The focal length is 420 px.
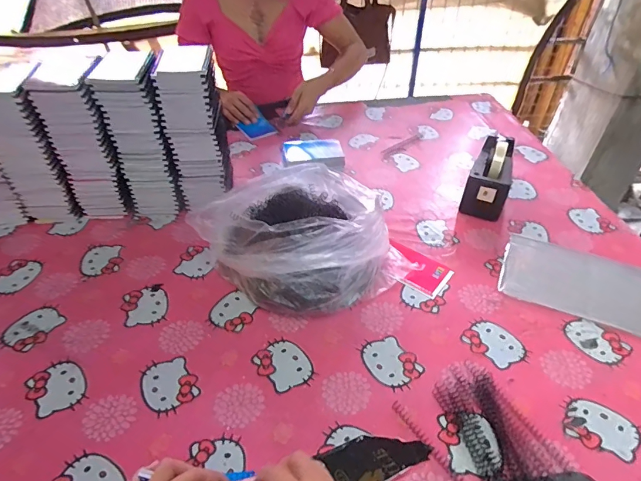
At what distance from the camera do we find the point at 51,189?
0.798m

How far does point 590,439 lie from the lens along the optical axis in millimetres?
543

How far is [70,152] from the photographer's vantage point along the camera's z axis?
75.6cm

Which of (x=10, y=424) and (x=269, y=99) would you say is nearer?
(x=10, y=424)

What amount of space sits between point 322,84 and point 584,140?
139.3 centimetres

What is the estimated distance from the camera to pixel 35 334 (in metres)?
0.649

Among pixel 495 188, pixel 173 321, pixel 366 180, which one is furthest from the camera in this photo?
pixel 366 180

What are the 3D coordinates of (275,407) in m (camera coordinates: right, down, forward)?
(-0.061, 0.225, 0.570)

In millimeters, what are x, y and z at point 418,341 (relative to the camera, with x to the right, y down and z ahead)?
(149, 154, 651)

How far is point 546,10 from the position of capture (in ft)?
5.667

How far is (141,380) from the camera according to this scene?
0.591 meters

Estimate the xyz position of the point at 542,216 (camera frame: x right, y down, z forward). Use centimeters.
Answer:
(45.3, -4.8, 88.1)

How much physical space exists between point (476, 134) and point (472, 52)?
91.1 cm

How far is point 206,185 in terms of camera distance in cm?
84.1

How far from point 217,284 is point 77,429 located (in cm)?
29.0

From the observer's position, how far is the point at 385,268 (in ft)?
2.465

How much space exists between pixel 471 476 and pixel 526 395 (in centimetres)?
14.6

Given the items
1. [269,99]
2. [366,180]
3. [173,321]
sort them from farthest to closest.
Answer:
1. [269,99]
2. [366,180]
3. [173,321]

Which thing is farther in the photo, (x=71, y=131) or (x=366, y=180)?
(x=366, y=180)

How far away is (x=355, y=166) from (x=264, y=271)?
0.462 m

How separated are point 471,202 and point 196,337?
58.0 cm

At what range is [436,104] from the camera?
1.269 meters
